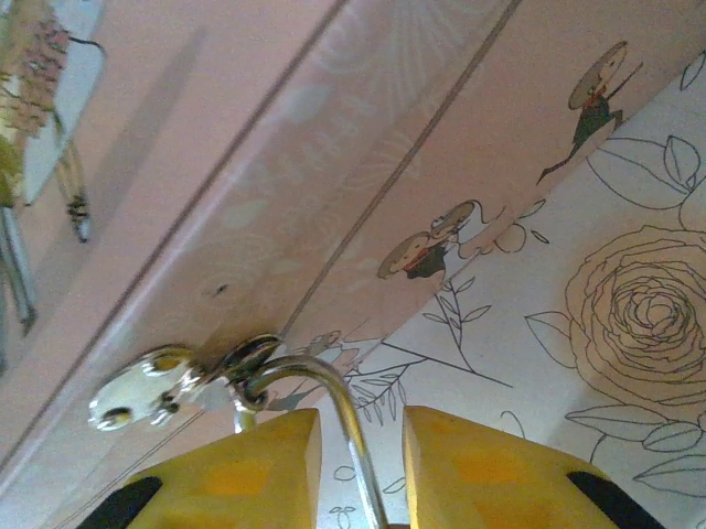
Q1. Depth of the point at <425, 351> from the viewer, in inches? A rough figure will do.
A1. around 5 inches

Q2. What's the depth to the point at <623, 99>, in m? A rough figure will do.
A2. around 0.09 metres

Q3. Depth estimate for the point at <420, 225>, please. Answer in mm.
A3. around 85 millimetres

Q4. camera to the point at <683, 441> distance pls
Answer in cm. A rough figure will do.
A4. around 9 centimetres

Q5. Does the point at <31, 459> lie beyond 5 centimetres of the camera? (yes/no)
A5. yes

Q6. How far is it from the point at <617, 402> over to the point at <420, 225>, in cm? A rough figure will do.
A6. around 6 centimetres

